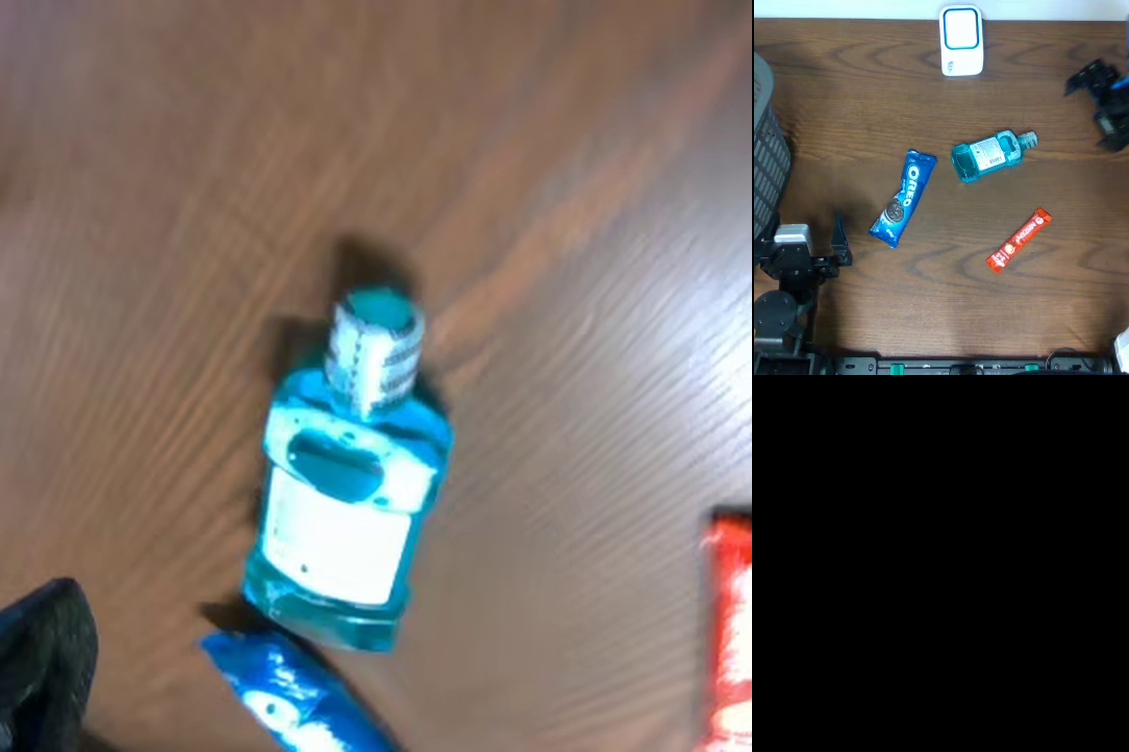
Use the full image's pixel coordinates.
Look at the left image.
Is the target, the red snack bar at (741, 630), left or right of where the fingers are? Right.
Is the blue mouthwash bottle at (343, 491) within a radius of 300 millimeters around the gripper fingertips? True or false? True.
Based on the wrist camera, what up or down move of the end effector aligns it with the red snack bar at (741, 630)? Down by 133 millimeters.
